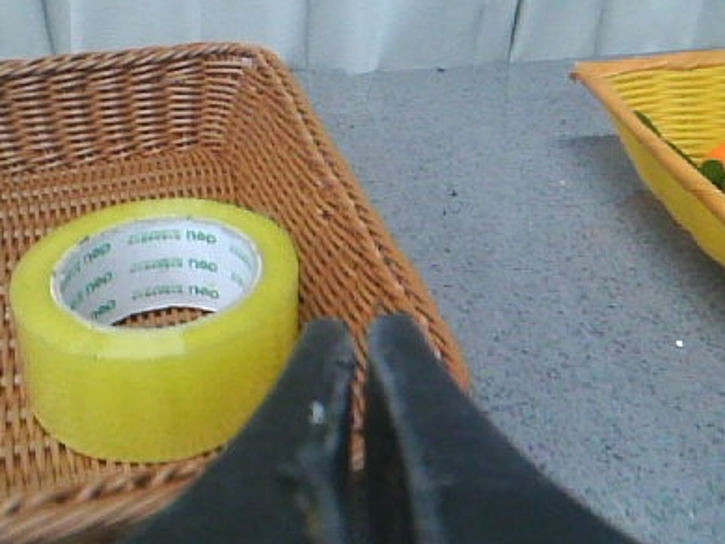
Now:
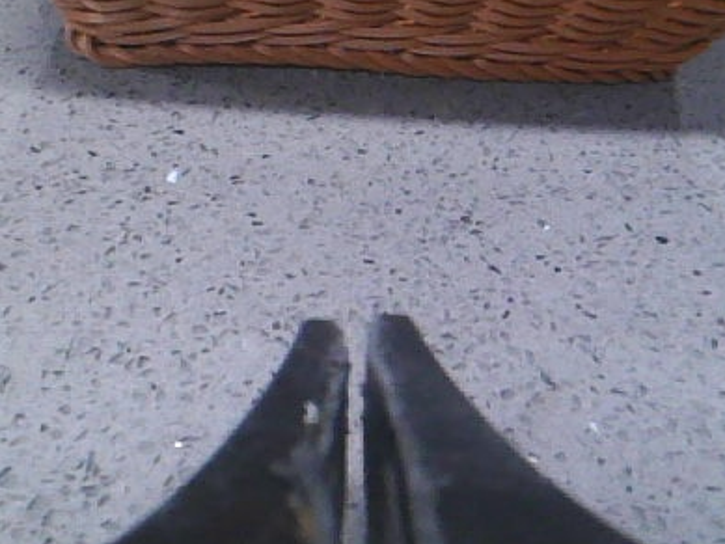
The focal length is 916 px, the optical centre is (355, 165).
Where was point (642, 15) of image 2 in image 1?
hidden
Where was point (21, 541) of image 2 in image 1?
out of view
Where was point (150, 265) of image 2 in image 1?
out of view
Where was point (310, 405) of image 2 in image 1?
on the gripper
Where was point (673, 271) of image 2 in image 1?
out of view
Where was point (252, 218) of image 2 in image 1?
out of view
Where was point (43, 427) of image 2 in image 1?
out of view
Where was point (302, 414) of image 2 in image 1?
on the gripper
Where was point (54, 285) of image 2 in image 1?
out of view
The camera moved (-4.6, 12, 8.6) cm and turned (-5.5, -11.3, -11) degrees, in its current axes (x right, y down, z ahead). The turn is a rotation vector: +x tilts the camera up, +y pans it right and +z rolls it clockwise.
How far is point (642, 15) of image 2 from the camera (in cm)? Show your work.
Same point in image 1: hidden, so can't triangulate
Estimated depth: about 23.3 cm
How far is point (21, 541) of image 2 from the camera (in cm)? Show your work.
Same point in image 1: out of view, so can't triangulate
Estimated depth: about 13.9 cm
